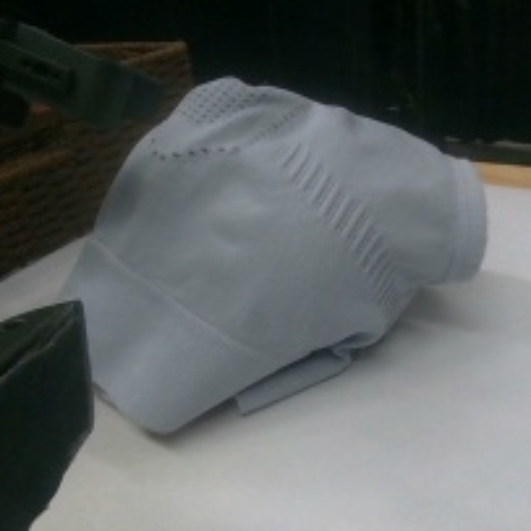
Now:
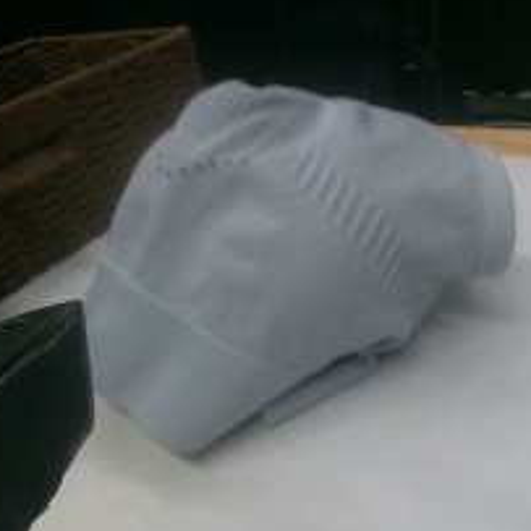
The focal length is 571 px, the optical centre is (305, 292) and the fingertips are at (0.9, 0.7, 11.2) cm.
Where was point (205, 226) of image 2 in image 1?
[193, 209]
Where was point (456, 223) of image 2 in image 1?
[432, 223]
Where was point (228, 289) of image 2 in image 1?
[212, 270]
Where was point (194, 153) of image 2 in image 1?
[188, 140]
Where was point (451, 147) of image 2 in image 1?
[430, 154]
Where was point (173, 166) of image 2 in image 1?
[167, 151]
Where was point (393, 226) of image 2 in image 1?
[373, 220]
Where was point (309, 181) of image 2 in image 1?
[297, 172]
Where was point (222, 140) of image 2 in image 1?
[216, 130]
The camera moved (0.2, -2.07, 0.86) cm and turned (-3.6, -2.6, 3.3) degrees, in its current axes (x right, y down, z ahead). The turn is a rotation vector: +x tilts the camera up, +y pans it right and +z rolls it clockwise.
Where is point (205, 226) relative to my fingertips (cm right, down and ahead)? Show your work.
Same point in image 1: (193, 209)
Lens distortion: small
Without the rotation = (193, 209) rotated by (3.6, 2.6, -3.3) degrees = (213, 179)
Shift in y = 179 - 226 = -47 px
Pixels from centre = 179 - 292 = -113 px
Depth = (focal length · move down - pixels from centre · move ahead) / shift = (571 · (-2.07) - (-113) · 0.86) / (-47) = (-1181.97 - (-97.18)) / (-47) = -1084.79 / (-47) = 23.1 cm
Right of the camera = (x - centre x) · depth / focal length = (205 - 305) · 23.1 / 571 = -4.0 cm
Down from the camera = (y - centre y) · depth / focal length = (226 - 292) · 23.1 / 571 = -2.7 cm
Offset = (right, down, depth) - fingertips = (-4.0, -2.7, 23.1) - (0.9, 0.7, 11.2) = (-4.9, -3.4, 11.9) cm
Would closing now pinch that exact spot? no
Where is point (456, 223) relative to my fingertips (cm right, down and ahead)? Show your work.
Same point in image 1: (432, 223)
Lens distortion: small
Without the rotation = (432, 223) rotated by (3.6, 2.6, -3.3) degrees = (456, 177)
Shift in y = 177 - 223 = -46 px
Pixels from centre = 177 - 292 = -115 px
Depth = (focal length · move down - pixels from centre · move ahead) / shift = (571 · (-2.07) - (-115) · 0.86) / (-46) = (-1181.97 - (-98.9)) / (-46) = -1083.07 / (-46) = 23.5 cm
Right of the camera = (x - centre x) · depth / focal length = (456 - 305) · 23.5 / 571 = 6.2 cm
Down from the camera = (y - centre y) · depth / focal length = (223 - 292) · 23.5 / 571 = -2.8 cm
Offset = (right, down, depth) - fingertips = (6.2, -2.8, 23.5) - (0.9, 0.7, 11.2) = (5.3, -3.5, 12.3) cm
Would closing now pinch that exact spot? no
